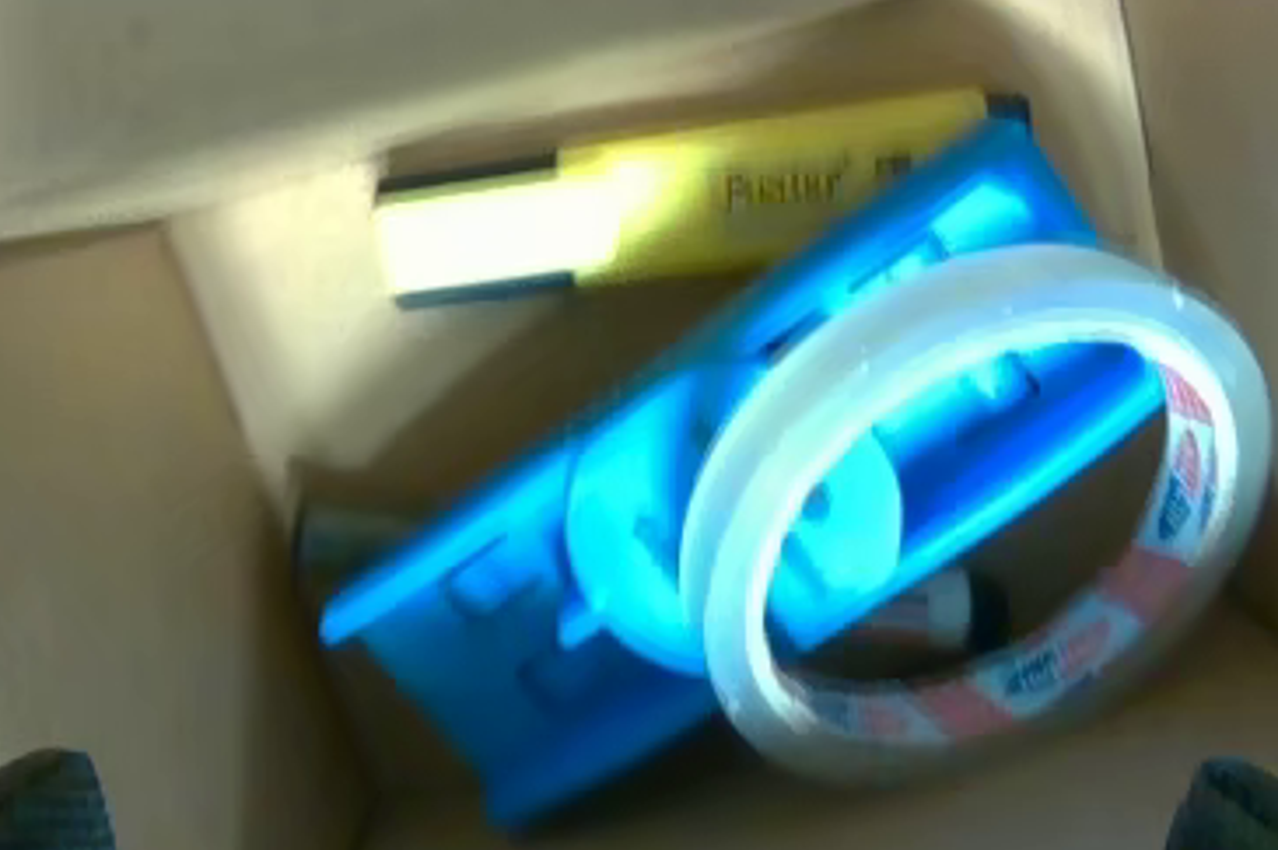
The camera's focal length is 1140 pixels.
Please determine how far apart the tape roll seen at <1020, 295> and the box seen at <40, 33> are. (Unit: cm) 11.9 cm
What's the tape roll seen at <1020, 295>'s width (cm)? 8.9 cm
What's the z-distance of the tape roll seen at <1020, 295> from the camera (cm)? 14.8 cm
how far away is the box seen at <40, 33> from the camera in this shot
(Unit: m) 0.118 m
